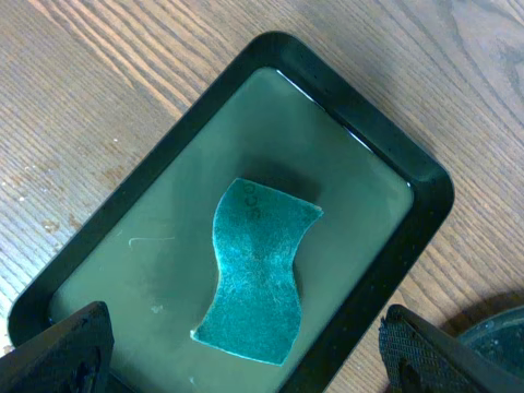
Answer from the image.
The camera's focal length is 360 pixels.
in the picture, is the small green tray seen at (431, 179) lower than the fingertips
no
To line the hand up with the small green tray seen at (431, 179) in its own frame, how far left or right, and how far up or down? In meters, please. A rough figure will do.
0.14 m to the right, then 0.04 m down
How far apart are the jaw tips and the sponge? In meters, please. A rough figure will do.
0.15 m
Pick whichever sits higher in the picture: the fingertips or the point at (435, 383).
the fingertips
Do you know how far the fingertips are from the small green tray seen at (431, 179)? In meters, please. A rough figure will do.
0.23 m
